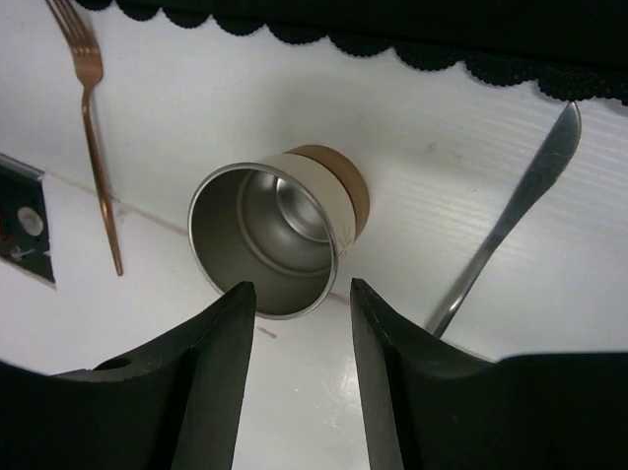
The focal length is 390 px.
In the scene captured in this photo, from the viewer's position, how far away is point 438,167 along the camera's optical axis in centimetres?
21.5

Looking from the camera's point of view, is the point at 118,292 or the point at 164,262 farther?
the point at 118,292

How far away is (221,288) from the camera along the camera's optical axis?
0.647ft

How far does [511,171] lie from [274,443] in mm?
307

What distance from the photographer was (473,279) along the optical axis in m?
0.231

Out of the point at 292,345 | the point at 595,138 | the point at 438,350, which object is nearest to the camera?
the point at 438,350

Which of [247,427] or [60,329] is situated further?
[60,329]

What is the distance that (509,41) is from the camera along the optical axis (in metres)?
0.177

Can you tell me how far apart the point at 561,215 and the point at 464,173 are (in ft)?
0.175

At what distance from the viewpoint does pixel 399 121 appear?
214mm

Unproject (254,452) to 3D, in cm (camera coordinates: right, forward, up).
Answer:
(-5.7, 37.3, -21.1)

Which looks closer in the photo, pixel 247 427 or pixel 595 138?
pixel 595 138

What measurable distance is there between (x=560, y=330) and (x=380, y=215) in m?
0.124

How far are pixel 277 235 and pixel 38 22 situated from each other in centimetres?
24.1

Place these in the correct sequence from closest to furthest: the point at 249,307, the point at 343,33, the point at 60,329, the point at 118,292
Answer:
the point at 249,307 < the point at 343,33 < the point at 118,292 < the point at 60,329

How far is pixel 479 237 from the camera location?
8.70 inches

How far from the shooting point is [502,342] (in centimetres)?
23.9

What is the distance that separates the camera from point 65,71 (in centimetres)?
29.0

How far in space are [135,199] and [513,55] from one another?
10.85 inches

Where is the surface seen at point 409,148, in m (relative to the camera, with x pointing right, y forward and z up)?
(0.053, 0.217, 0.048)

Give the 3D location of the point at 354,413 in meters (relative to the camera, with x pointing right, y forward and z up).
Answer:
(0.032, 0.304, -0.140)

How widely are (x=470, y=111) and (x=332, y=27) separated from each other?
0.085 m

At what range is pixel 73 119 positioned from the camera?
0.305 metres
